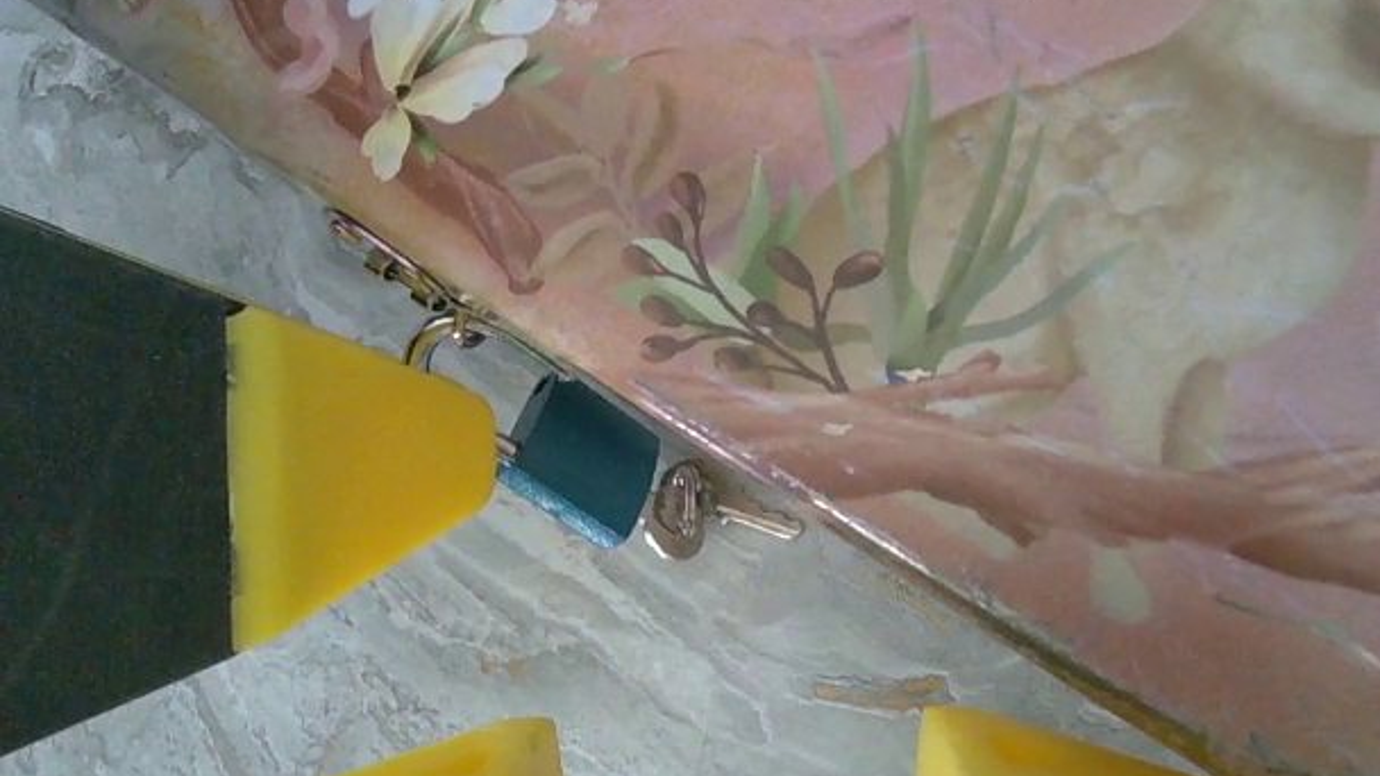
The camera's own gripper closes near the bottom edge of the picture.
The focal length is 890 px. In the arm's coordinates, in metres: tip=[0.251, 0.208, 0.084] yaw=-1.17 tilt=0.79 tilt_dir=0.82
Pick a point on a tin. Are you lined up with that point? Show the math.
Tin: at (1022, 216)
Spot straight below the gripper: (887, 711)
Offset right in the picture ≈ 0.034 m
Offset up in the picture ≈ 0.047 m
Picture right, in the arm's axes = (cos(yaw), sin(yaw)) = (cos(-1.17), sin(-1.17)) = (0.390, -0.921)
Picture up, in the arm's axes = (-sin(yaw), cos(yaw)) = (0.921, 0.390)
Move = offset right × picture right + offset up × picture up = 0.034 × (0.390, -0.921) + 0.047 × (0.921, 0.390) = (0.057, -0.013) m
New position = tip + move = (0.251, 0.208) + (0.057, -0.013) = (0.308, 0.195) m
Distance to move = √(0.057² + (-0.013)²) = 0.058 m
Lined up (within 0.02 m)? 0.058 ≥ 0.02, so no
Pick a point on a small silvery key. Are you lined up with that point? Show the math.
Small silvery key: at (720, 509)
Spot straight below the gripper: (887, 711)
Offset right in the picture ≈ -0.031 m
Offset up in the picture ≈ 0.038 m
Picture right, in the arm's axes = (cos(yaw), sin(yaw)) = (cos(-1.17), sin(-1.17)) = (0.390, -0.921)
Picture up, in the arm's axes = (-sin(yaw), cos(yaw)) = (0.921, 0.390)
Move = offset right × picture right + offset up × picture up = -0.031 × (0.390, -0.921) + 0.038 × (0.921, 0.390) = (0.023, 0.043) m
New position = tip + move = (0.251, 0.208) + (0.023, 0.043) = (0.274, 0.251) m
Distance to move = √(0.023² + 0.043²) = 0.049 m
Lined up (within 0.02 m)? 0.049 ≥ 0.02, so no
